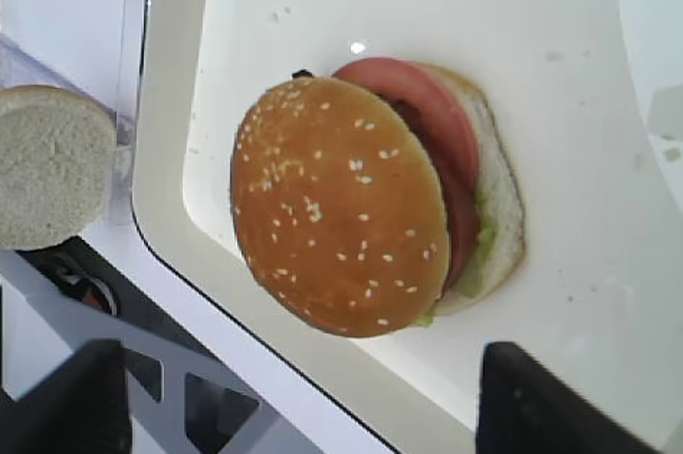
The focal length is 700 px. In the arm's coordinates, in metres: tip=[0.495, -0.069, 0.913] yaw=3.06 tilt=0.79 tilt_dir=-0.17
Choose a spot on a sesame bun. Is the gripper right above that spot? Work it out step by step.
Sesame bun: at (337, 201)
Spot straight below the gripper: (622, 217)
Gap right in the image ≈ -0.055 m
Gap up in the image ≈ 0.007 m
Image right, in the arm's axes = (cos(yaw), sin(yaw)) = (cos(3.06), sin(3.06)) = (-0.997, 0.082)
Image up, in the arm's axes = (-sin(yaw), cos(yaw)) = (-0.082, -0.997)
Move = gap right · image right + gap up · image up = -0.055 · (-0.997, 0.082) + 0.007 · (-0.082, -0.997) = (0.054, -0.011) m
Target = tip + move = (0.495, -0.069) + (0.054, -0.011) = (0.549, -0.080) m
Distance to move = √(0.054² + (-0.011)²) = 0.055 m
Lined up (within 0.02 m)? 0.055 ≥ 0.02, so no
